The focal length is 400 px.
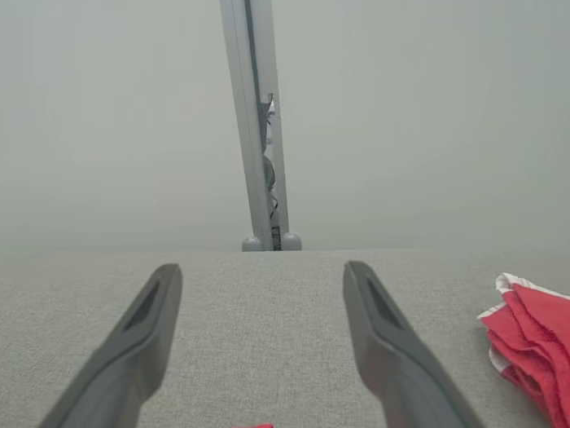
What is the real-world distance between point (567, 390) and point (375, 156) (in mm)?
503

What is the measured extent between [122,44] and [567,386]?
697 millimetres

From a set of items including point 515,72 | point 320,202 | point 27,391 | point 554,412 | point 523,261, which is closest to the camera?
point 554,412

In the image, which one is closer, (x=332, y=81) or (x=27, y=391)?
(x=27, y=391)

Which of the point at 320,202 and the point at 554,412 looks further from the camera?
the point at 320,202

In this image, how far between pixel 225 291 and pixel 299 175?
368 millimetres

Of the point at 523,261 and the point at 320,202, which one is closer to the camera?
the point at 523,261

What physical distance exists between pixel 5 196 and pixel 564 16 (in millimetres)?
968

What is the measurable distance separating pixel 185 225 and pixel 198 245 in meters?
0.049

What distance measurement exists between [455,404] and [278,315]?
0.290 m

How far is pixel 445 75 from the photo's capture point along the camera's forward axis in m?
0.631

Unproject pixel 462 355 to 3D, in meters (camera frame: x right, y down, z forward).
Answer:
(0.131, 0.104, 0.297)

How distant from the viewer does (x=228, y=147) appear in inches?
27.86

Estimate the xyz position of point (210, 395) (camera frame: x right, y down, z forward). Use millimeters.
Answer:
(-52, 127, 271)

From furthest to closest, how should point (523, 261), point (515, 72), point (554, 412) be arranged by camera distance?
point (515, 72), point (523, 261), point (554, 412)

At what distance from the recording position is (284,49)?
0.643 m

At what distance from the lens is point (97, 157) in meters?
0.712

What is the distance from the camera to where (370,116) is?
0.667 m

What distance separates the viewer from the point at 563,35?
1.944 feet

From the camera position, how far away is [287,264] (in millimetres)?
445

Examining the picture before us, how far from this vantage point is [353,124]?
674 millimetres

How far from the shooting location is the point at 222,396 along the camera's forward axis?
26.9 cm

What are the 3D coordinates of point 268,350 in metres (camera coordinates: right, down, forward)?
(-0.013, 0.107, 0.308)
